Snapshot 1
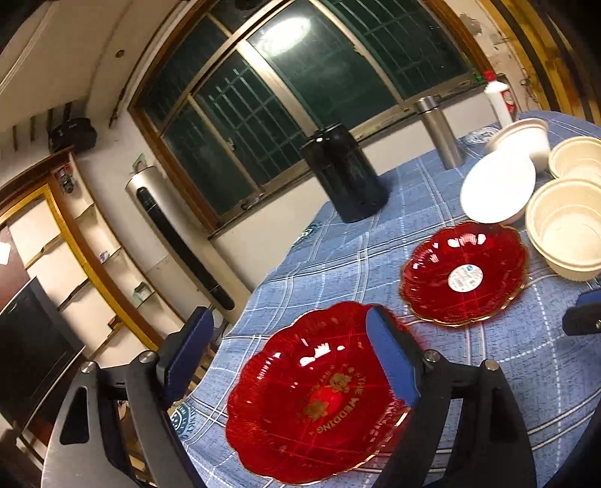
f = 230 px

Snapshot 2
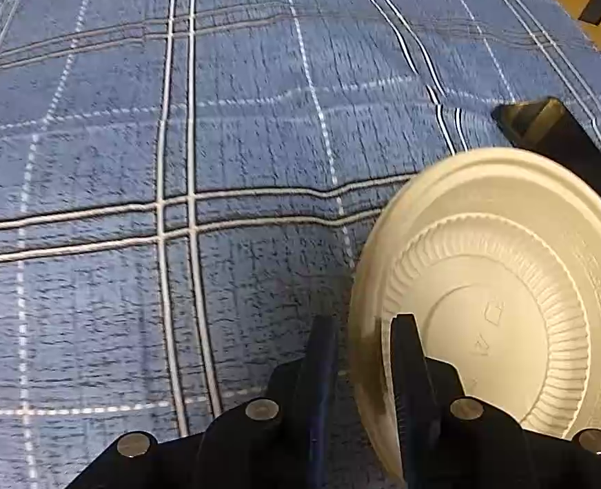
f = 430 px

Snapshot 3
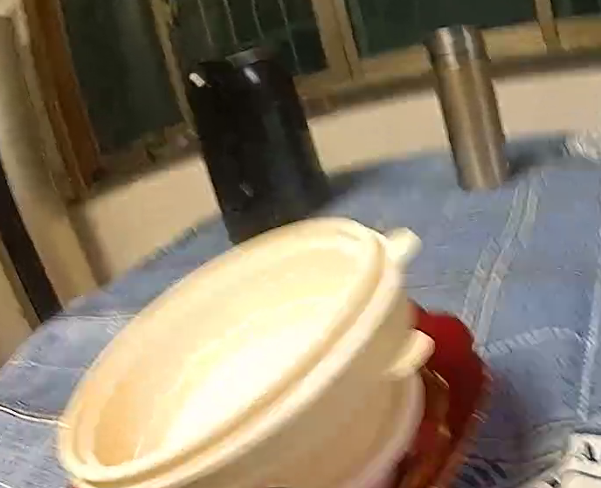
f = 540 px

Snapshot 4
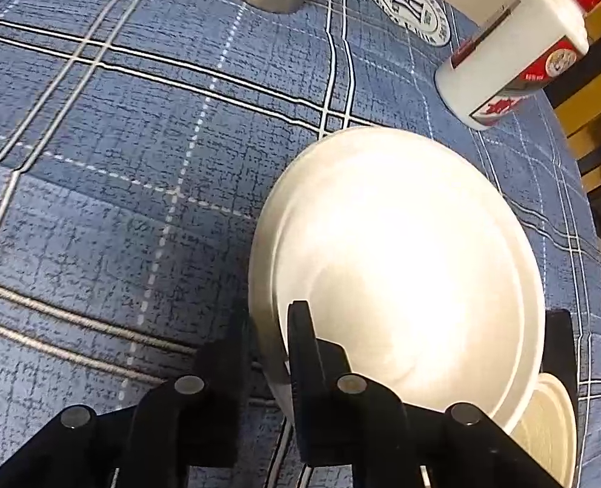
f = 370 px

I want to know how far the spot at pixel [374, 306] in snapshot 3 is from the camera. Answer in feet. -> 0.5 ft
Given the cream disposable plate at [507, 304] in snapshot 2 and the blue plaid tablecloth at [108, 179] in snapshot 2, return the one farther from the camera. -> the blue plaid tablecloth
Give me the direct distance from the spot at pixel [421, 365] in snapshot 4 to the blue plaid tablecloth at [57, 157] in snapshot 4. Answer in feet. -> 0.6 ft
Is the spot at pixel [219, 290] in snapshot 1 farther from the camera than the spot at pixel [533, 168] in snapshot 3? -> yes
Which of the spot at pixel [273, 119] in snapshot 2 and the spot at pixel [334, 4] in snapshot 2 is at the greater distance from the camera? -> the spot at pixel [334, 4] in snapshot 2
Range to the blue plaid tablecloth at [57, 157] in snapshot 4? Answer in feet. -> 0.4 ft
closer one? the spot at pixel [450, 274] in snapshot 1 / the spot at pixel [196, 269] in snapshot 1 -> the spot at pixel [450, 274] in snapshot 1
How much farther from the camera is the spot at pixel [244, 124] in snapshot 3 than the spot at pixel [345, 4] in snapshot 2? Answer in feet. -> 1.2 ft
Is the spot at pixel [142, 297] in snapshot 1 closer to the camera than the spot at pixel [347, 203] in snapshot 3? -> no
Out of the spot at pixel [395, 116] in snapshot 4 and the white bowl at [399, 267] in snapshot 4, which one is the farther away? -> the spot at pixel [395, 116] in snapshot 4
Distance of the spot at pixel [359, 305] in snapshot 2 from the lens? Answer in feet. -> 0.4 ft
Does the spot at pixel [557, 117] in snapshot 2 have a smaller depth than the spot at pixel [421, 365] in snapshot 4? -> no
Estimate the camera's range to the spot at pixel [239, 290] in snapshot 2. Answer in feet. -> 0.5 ft
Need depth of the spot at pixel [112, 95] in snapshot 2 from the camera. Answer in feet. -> 0.7 ft
